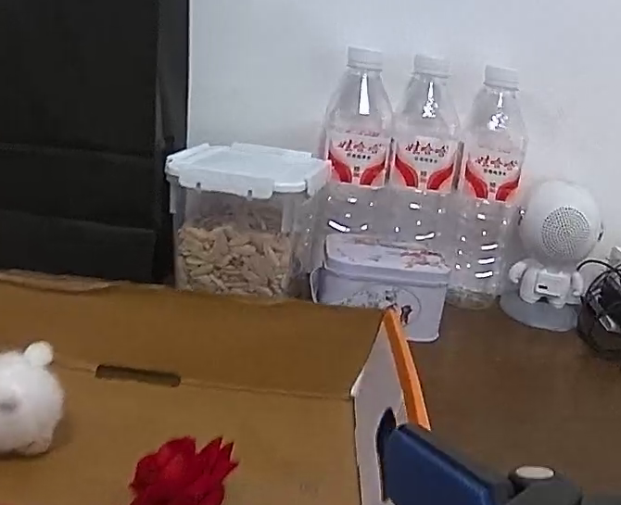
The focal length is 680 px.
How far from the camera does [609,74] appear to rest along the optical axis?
633mm

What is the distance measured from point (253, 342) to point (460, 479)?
0.349 metres

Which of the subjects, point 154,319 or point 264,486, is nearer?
point 264,486

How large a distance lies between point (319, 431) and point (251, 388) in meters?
0.062

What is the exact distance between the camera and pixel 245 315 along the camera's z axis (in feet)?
1.473

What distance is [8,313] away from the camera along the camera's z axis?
448 millimetres

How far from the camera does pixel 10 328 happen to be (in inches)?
17.81

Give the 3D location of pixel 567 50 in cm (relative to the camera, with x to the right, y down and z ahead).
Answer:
(26.0, -19.4, 62.8)

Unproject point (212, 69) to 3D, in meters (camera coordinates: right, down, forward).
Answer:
(-0.091, -0.177, 0.649)

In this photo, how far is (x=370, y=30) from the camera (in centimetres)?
63.1

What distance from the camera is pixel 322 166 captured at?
58.2 cm

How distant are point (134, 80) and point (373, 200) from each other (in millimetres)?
237

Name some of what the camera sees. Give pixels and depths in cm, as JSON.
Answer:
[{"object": "red flower", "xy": [183, 477], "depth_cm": 31.4}, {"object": "desk", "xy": [580, 431], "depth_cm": 47.0}]

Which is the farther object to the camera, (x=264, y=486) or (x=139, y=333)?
(x=139, y=333)

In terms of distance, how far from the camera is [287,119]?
662 mm

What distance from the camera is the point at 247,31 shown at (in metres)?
0.636

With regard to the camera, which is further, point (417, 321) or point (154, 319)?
point (417, 321)

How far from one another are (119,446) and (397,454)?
291 mm
